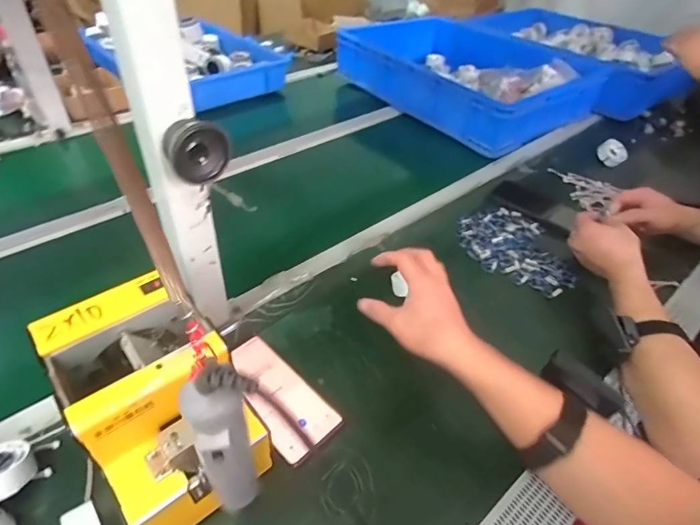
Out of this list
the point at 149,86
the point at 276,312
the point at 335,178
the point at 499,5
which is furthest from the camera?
the point at 499,5

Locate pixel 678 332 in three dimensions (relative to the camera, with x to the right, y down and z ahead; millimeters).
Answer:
(392, 85, 519)

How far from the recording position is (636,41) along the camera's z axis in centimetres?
128.5

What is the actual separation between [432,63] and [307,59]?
39.7 centimetres

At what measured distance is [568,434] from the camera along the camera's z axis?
14.72 inches

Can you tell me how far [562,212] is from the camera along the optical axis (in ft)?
2.56

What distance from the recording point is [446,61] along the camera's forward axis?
132.0 centimetres

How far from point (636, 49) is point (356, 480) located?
146.3 centimetres

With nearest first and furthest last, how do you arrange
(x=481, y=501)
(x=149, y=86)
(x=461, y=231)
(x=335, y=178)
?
(x=149, y=86)
(x=481, y=501)
(x=461, y=231)
(x=335, y=178)

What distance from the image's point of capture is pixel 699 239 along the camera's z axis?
0.73m

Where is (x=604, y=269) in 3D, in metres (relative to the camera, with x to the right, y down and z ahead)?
(0.366, 0.011, 0.624)

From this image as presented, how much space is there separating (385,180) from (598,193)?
0.56m

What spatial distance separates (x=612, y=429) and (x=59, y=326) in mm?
478

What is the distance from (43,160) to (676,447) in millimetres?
1192

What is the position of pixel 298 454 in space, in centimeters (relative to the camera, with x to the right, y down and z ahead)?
(-5.3, 19.6, 42.6)

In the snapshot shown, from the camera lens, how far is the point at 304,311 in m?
0.57

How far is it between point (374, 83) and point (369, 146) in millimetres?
164

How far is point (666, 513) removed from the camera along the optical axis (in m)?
0.33

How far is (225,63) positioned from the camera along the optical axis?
1.12m

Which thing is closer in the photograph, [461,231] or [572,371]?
[572,371]

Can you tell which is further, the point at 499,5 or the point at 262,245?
the point at 499,5

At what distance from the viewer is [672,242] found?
74.5 cm
